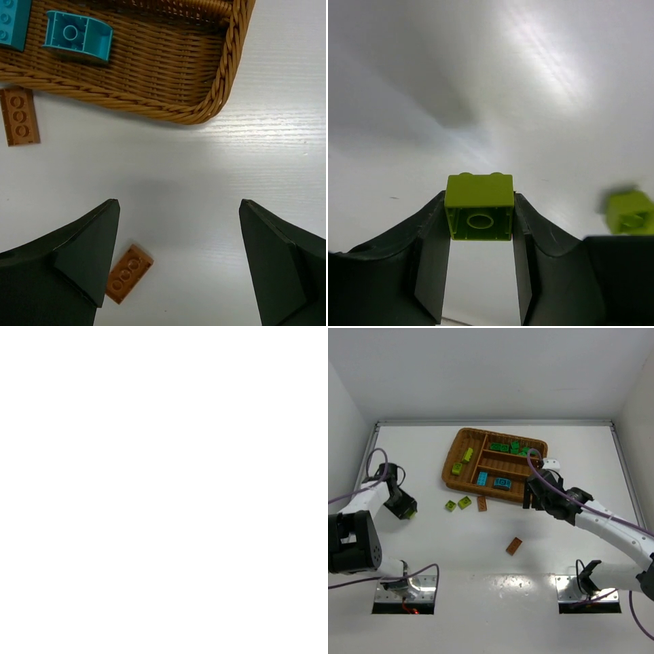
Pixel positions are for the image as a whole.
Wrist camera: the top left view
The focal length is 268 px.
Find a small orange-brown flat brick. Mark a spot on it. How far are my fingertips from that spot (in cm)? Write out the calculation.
Where the fingertips would meet: pixel (178, 205), depth ≈ 14.9 cm
Small orange-brown flat brick: pixel (129, 271), depth ≈ 29.7 cm
Ahead = object depth - fingertip depth = 29.7 - 14.9 = 14.8 cm
Right of the fingertips ≈ -5.8 cm
Down from the fingertips ≈ 9.5 cm
Distance = √(ahead² + right² + down²) = √(14.8² + (-5.8)² + 9.5²) = 18.5 cm
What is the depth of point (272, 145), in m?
0.28
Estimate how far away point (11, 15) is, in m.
0.26
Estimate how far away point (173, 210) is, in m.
0.30
